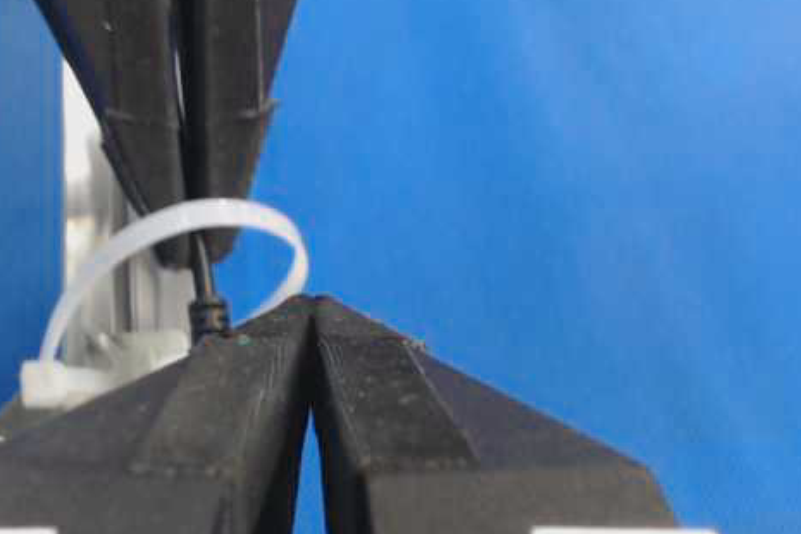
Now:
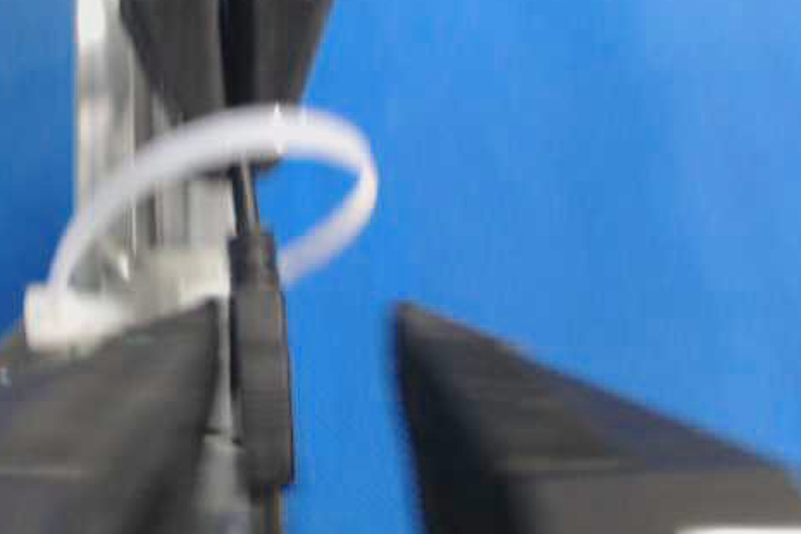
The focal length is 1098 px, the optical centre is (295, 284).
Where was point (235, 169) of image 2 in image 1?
[192, 250]
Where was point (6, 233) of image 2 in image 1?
[1, 336]
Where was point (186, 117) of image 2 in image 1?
[153, 210]
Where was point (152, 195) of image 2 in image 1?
[127, 285]
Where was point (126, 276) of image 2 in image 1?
[106, 349]
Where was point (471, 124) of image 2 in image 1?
[396, 238]
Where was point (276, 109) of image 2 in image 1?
[226, 199]
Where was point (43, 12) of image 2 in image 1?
[33, 156]
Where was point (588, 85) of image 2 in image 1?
[494, 204]
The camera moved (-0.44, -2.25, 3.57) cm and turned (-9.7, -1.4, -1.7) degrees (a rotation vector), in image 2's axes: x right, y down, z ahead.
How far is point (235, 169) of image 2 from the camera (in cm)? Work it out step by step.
Match in image 1: (192, 250)
Lens distortion: small
With the camera's turn undone = (192, 250) rotated by (9.7, 1.4, 1.7) degrees = (221, 59)
Parallax in y = 59 - 169 = -110 px
Pixels from centre = 59 - 284 = -225 px
Depth = (focal length * move down - pixels from centre * move ahead) / parallax = (1098 * (-2.25) - (-225) * 3.57) / (-110) = (-2470.5 - (-803.25)) / (-110) = -1667.25 / (-110) = 15.2 cm
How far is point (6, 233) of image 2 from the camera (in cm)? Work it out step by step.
Match in image 1: (1, 336)
Lens distortion: small
With the camera's turn undone = (1, 336) rotated by (9.7, 1.4, 1.7) degrees = (29, 141)
Parallax in y = 141 - 233 = -92 px
Pixels from centre = 141 - 284 = -143 px
Depth = (focal length * move down - pixels from centre * move ahead) / parallax = (1098 * (-2.25) - (-143) * 3.57) / (-92) = (-2470.5 - (-510.51)) / (-92) = -1959.99 / (-92) = 21.3 cm
